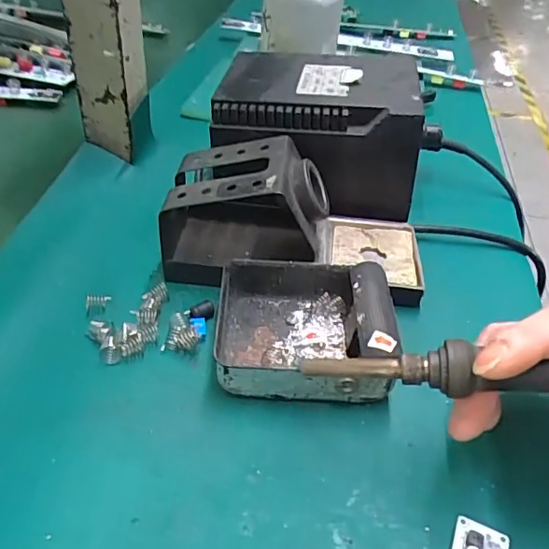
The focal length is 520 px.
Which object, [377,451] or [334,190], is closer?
[377,451]

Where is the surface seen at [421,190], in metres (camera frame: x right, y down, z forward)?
(0.119, -0.069, 0.424)

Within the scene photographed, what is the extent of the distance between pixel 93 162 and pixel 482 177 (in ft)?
1.020

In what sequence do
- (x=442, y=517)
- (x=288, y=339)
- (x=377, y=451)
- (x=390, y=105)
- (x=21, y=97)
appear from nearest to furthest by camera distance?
1. (x=442, y=517)
2. (x=377, y=451)
3. (x=288, y=339)
4. (x=390, y=105)
5. (x=21, y=97)

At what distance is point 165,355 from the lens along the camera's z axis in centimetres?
28.5

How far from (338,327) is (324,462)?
0.283 ft

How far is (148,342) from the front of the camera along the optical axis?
288 mm

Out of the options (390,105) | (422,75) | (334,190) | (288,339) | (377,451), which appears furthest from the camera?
(422,75)

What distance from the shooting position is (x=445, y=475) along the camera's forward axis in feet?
0.794

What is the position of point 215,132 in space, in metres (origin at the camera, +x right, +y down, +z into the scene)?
(-0.040, -0.096, 0.350)

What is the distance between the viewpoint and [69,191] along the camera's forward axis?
0.370 meters

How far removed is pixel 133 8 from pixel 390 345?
28.0cm

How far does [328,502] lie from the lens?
229mm

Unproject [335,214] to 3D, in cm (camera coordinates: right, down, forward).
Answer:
(4.3, -4.3, 36.8)

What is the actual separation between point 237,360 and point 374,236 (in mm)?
137

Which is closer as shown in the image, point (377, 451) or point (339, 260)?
point (377, 451)

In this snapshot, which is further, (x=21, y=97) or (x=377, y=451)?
(x=21, y=97)

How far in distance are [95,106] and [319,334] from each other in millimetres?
245

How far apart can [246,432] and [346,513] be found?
5.9 cm

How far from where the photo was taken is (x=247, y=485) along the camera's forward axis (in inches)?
9.13

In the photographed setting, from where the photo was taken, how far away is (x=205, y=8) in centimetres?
120.6

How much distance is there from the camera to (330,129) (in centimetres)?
33.8

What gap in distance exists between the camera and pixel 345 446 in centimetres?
25.2
